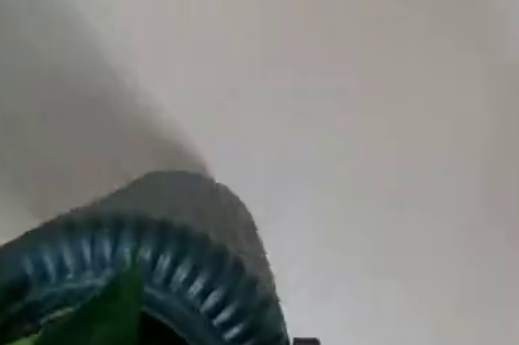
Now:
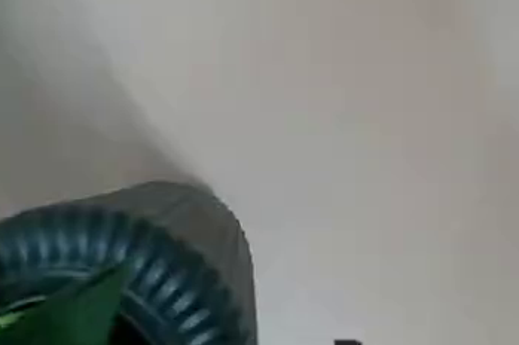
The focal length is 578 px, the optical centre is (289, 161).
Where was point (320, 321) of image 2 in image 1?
[355, 269]
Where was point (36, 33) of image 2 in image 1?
[97, 15]
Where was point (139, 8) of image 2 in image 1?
out of view
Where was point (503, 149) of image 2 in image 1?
out of view
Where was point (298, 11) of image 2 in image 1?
out of view
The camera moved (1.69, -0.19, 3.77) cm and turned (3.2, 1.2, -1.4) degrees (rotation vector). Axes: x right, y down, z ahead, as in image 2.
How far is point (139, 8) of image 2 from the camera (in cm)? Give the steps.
In image 1: out of view, so can't triangulate
Estimated depth: about 33.0 cm
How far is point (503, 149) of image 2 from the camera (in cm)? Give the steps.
In image 1: out of view, so can't triangulate
Estimated depth: about 40.3 cm
